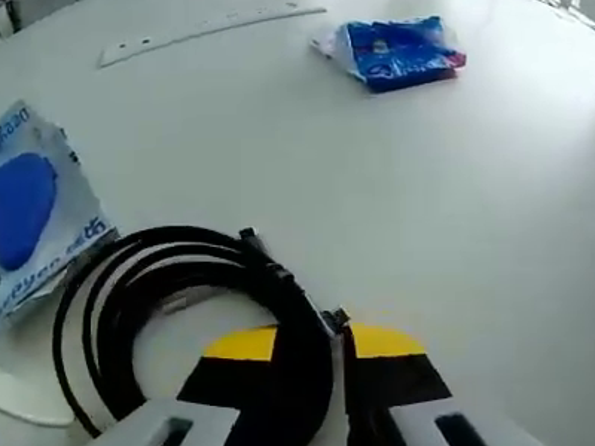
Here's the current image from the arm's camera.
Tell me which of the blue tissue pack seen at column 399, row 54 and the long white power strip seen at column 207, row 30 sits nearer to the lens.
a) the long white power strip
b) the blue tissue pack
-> b
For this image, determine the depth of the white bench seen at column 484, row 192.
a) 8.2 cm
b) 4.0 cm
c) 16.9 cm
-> c
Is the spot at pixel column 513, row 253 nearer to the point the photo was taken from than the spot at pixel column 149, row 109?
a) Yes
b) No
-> a
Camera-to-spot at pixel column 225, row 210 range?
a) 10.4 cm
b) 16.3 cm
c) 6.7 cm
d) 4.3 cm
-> b
